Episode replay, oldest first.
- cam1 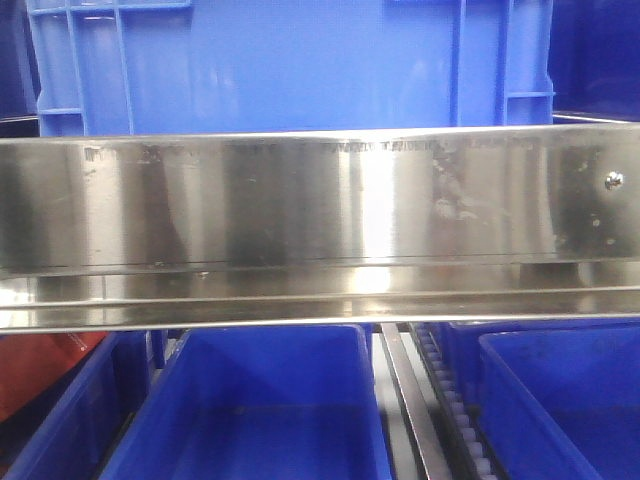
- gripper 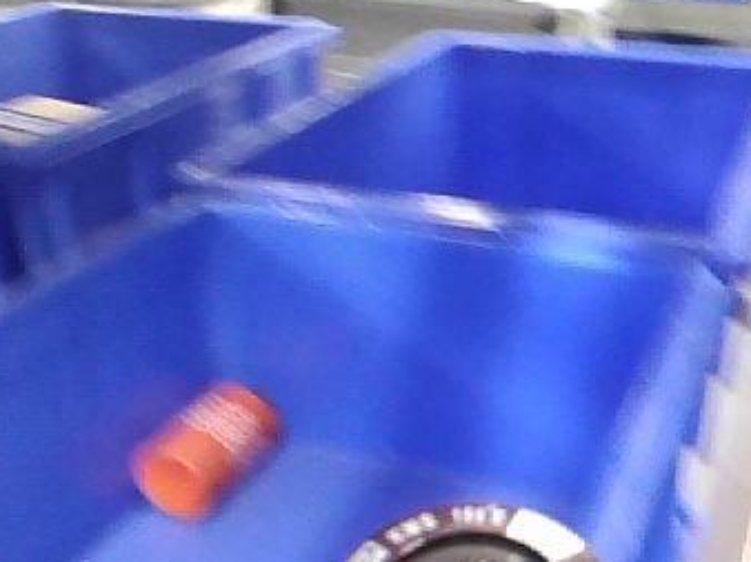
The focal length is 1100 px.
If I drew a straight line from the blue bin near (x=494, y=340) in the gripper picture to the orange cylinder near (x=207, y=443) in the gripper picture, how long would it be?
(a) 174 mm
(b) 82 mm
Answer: (a) 174 mm
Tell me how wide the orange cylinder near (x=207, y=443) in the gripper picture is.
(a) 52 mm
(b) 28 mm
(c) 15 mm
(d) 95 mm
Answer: (a) 52 mm
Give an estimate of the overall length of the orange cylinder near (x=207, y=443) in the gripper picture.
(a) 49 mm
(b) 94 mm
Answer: (b) 94 mm
